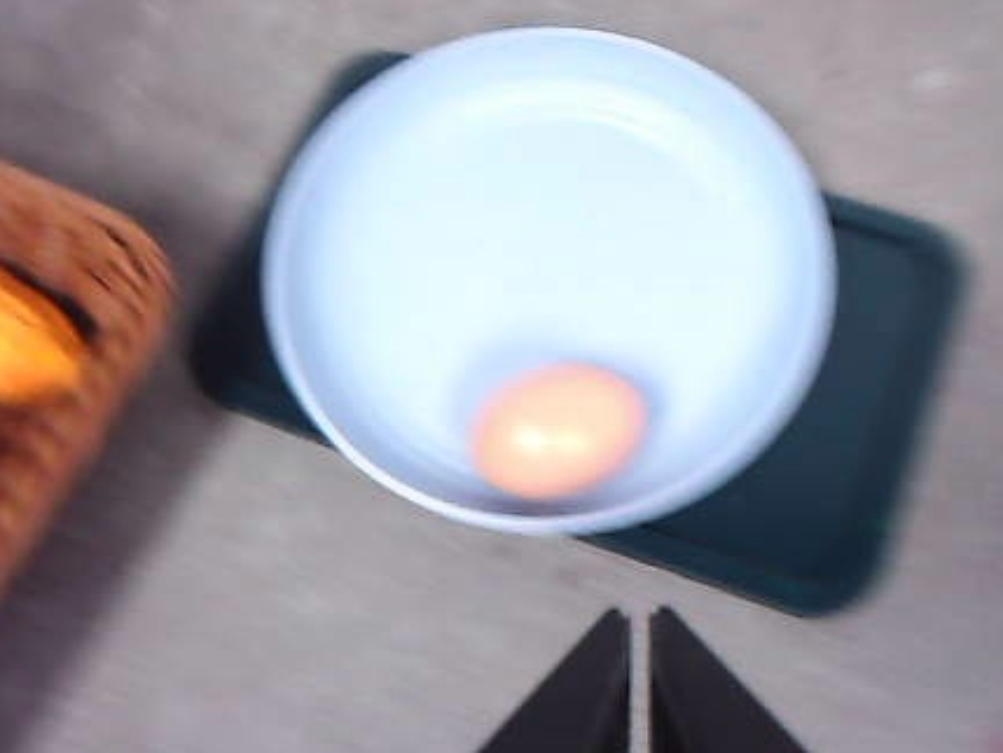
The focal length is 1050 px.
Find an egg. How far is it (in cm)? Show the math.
Position in the image: (559, 429)
Edge pixels: (480, 469), (637, 390)
Size in the image = sqrt((637 - 480)^2 + (469 - 390)^2) = 176 px
Physical size: about 6.2 cm
Distance from the camera = focal length * physical size / size in the image = 1050 * 6.2 / 176 = 37.0 cm
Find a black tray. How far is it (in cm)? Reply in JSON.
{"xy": [793, 534], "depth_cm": 38.6}
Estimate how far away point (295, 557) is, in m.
0.371
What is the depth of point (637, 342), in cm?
40.6
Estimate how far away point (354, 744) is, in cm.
35.0
